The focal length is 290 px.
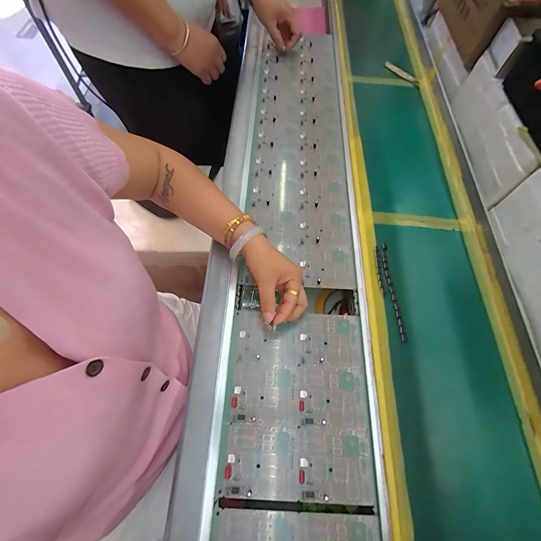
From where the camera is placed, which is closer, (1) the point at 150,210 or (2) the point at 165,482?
(2) the point at 165,482

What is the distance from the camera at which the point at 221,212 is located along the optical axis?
0.397 m

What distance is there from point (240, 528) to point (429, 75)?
0.871m

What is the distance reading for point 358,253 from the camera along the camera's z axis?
0.455 metres

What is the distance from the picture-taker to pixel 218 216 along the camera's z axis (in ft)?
1.305

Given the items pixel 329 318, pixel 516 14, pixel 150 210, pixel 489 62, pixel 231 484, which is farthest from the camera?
pixel 150 210

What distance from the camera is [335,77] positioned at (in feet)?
2.259

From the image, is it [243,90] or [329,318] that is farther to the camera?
[243,90]

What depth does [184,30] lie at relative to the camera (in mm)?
543

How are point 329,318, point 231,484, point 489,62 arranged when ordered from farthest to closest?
point 489,62 > point 329,318 > point 231,484

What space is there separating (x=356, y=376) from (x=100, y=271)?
324 mm

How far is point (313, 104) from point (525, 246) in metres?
0.490

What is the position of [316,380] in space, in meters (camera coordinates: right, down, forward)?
(0.060, 0.144, 0.375)

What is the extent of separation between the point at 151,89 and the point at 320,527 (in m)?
0.778

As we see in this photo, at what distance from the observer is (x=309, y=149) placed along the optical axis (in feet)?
1.852

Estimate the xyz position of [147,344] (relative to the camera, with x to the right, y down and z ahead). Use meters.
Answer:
(-0.130, 0.078, 0.303)

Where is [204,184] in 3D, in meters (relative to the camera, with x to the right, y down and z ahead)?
(-0.095, -0.123, 0.413)

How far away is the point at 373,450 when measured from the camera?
340 millimetres

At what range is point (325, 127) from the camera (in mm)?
596

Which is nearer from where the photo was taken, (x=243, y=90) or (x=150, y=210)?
(x=243, y=90)

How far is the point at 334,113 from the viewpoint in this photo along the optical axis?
62.2 cm

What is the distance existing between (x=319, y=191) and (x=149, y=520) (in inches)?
22.77

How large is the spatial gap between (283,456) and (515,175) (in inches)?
22.54
